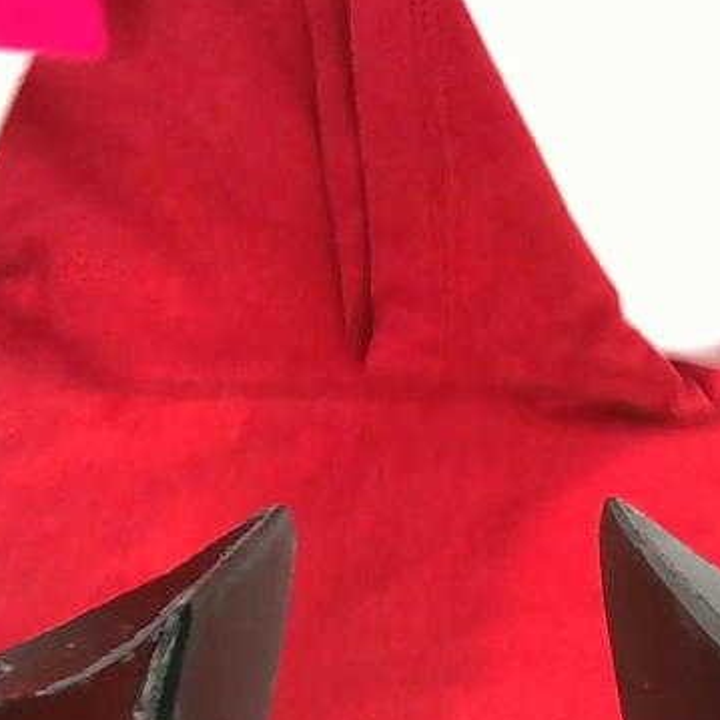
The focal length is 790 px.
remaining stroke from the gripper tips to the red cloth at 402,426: 0.07 m
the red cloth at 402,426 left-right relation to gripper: left
